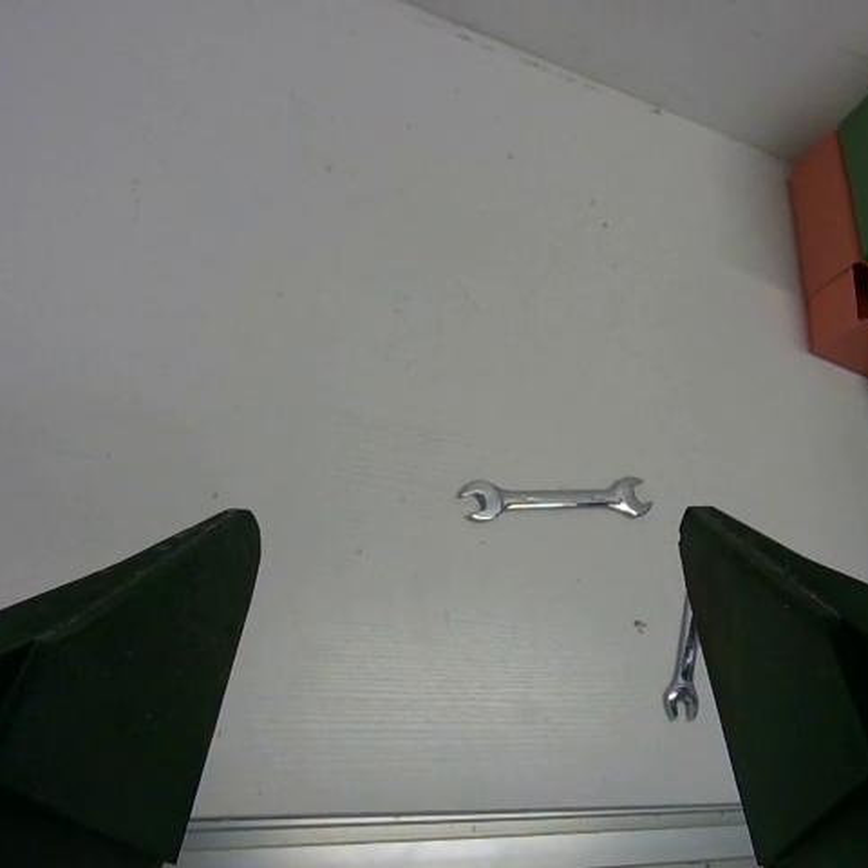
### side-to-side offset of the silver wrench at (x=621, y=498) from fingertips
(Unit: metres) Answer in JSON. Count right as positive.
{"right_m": 0.100}

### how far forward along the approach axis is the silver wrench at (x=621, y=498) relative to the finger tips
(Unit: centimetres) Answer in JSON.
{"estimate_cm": 22.0}

